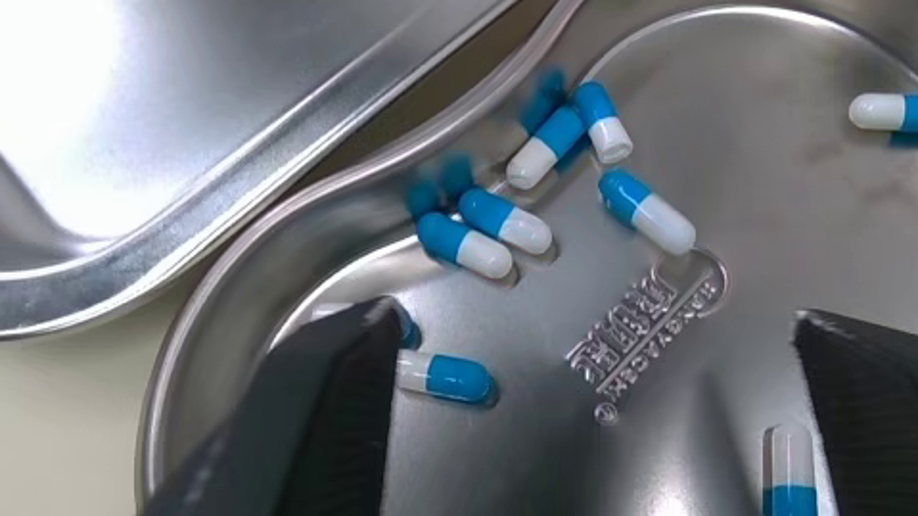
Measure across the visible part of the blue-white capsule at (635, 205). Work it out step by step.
Physical span: about 2.3 cm
Endpoints: (601, 178), (689, 249)
Span in the image = sqrt((689 - 601)^2 + (249 - 178)^2) = 113 px
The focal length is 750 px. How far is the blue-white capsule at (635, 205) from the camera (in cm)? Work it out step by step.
Depth = focal length * physical span / span in the image = 750 * 2.3 / 113 = 15.3 cm
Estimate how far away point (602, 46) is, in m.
0.16
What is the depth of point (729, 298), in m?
0.15
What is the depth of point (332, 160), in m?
0.14
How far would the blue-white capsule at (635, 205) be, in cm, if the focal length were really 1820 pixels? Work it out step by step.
Depth = focal length * physical span / span in the image = 1820 * 2.3 / 113 = 37.0 cm
